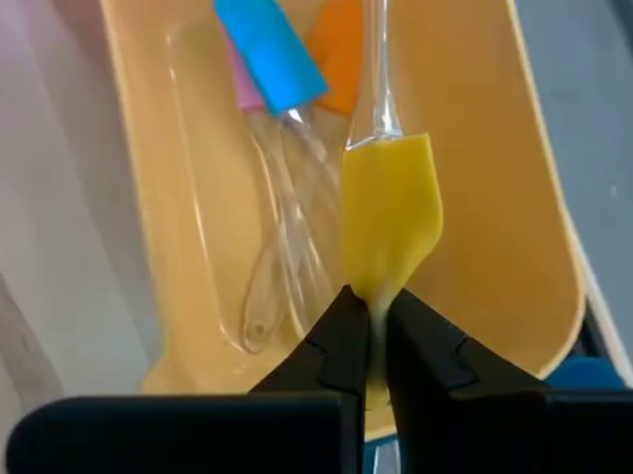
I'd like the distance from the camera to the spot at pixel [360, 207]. The depth is 9.4cm.
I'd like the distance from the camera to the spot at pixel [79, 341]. The depth is 19.4cm.
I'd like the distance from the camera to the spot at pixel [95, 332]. The depth is 19.5cm.
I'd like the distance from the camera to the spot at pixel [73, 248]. The depth is 19.7cm.
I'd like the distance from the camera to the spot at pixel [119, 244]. The depth is 20.0cm.
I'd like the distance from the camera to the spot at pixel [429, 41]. The depth is 19.8cm.
